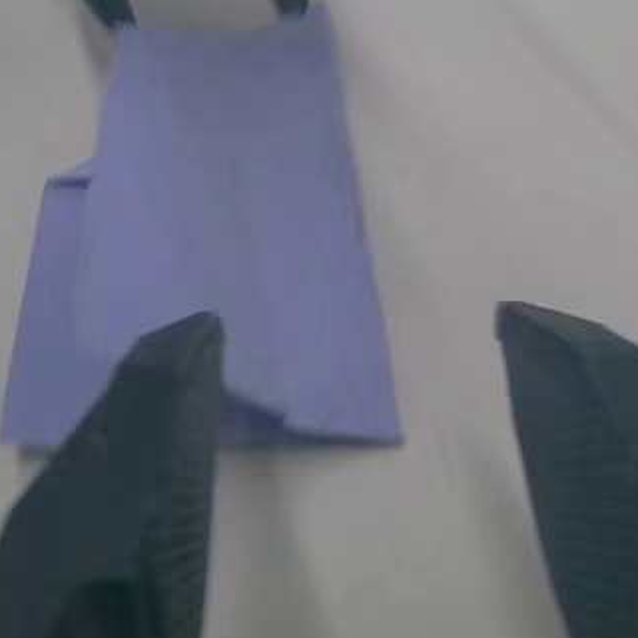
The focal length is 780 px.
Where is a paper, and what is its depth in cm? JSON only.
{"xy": [222, 212], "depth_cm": 17.2}
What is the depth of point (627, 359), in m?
0.077
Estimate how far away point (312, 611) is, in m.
0.131
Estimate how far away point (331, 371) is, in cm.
15.3
